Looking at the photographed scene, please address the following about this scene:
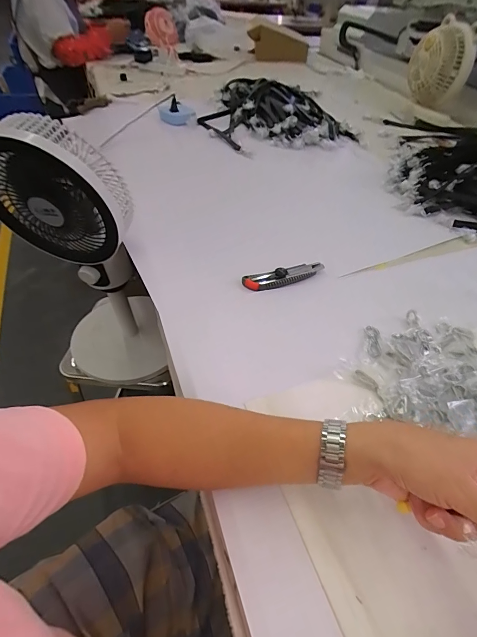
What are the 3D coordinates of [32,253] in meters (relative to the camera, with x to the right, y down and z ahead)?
(-0.956, -0.291, 1.704)

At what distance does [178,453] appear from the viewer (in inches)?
12.38

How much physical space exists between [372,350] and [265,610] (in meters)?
0.335

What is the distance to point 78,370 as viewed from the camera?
85.2 cm

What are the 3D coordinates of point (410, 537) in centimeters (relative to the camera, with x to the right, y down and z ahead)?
(16.6, 21.2, 30.5)

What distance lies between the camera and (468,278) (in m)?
0.576

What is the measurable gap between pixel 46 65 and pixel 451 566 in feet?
7.474

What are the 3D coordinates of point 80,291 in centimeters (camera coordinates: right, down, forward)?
(-75.9, -12.1, 173.5)

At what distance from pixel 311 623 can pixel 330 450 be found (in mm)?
150

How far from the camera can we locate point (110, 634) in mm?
366

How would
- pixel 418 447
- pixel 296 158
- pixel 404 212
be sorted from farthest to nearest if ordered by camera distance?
pixel 296 158 → pixel 404 212 → pixel 418 447

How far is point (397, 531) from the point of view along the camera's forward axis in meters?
0.308

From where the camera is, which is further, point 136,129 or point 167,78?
point 167,78

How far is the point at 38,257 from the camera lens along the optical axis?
1.715 metres

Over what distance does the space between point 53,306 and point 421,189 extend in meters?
1.671

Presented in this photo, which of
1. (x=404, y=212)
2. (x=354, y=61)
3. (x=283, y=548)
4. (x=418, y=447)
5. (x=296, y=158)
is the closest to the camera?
(x=418, y=447)

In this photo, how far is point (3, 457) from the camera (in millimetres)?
235

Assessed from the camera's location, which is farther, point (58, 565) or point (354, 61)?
point (354, 61)

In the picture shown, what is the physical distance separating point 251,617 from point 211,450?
0.493ft

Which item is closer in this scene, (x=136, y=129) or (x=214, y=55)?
(x=136, y=129)

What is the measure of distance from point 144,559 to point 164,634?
0.094m

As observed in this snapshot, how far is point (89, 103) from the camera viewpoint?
1.283m

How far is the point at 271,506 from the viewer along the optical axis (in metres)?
0.329
